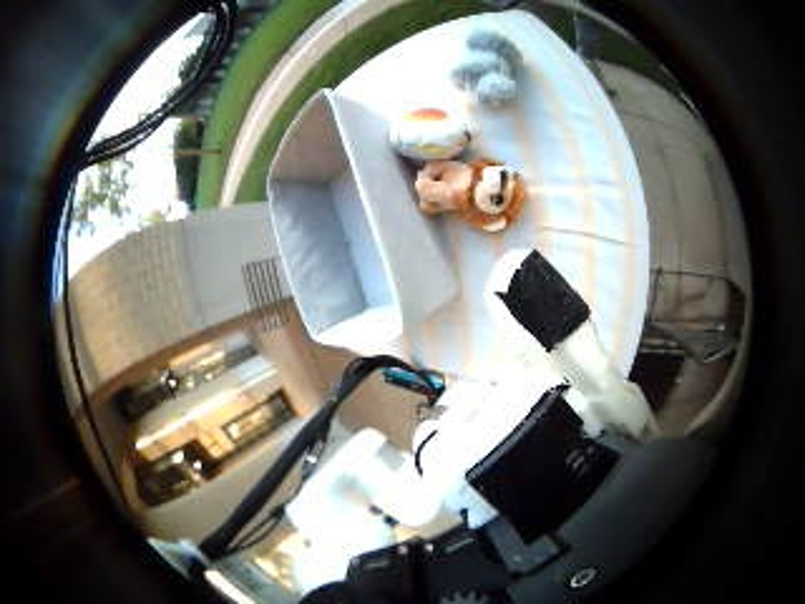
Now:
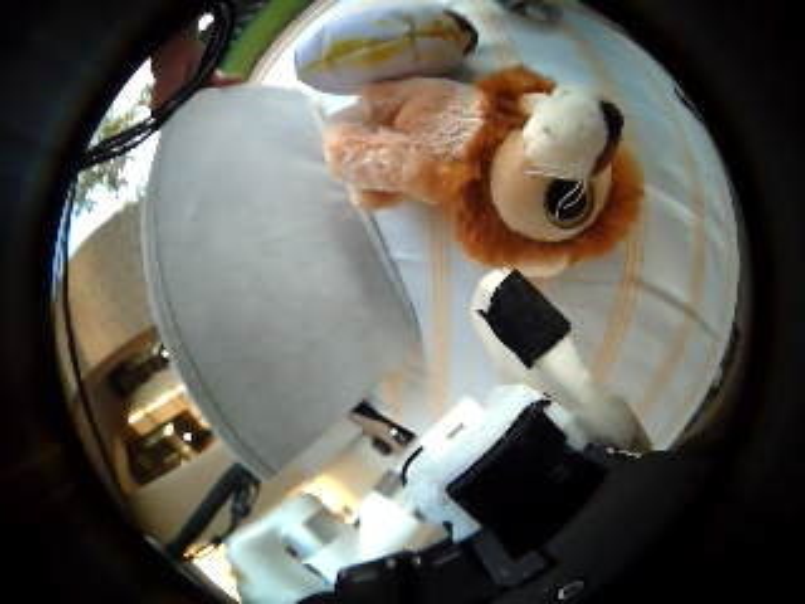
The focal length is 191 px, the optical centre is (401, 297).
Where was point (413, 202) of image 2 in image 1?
[443, 210]
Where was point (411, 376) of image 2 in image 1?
[447, 311]
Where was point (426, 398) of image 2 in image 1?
[458, 326]
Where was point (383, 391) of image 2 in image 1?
[426, 336]
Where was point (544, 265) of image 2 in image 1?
[497, 222]
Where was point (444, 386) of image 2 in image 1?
[468, 309]
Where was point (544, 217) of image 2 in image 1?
[492, 205]
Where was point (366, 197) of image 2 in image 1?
[430, 207]
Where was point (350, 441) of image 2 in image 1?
hidden
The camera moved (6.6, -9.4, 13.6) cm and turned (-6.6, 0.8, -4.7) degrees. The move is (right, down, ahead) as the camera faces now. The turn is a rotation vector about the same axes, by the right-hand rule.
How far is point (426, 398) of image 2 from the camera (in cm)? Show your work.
In image 1: (458, 326)
Lens distortion: too large to triangulate
Estimated depth ~ 19.9 cm
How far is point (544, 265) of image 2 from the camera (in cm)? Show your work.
In image 1: (497, 222)
Lens distortion: too large to triangulate
Estimated depth ~ 6.7 cm
